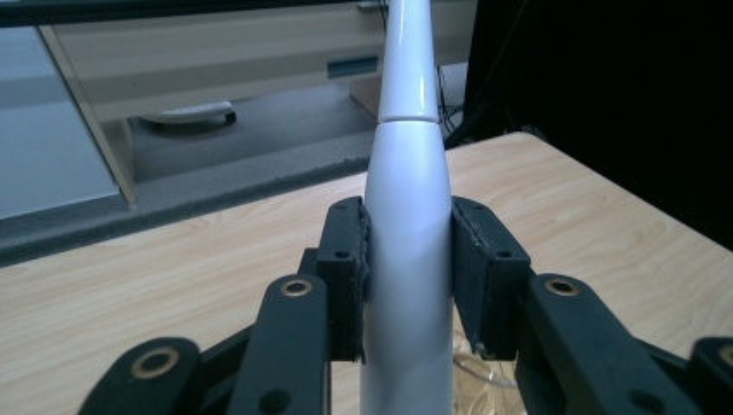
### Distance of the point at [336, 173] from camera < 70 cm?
no

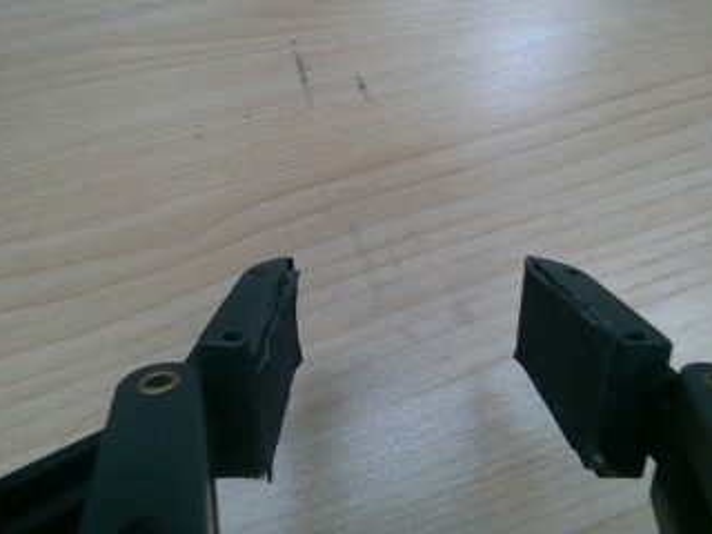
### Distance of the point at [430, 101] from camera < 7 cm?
no

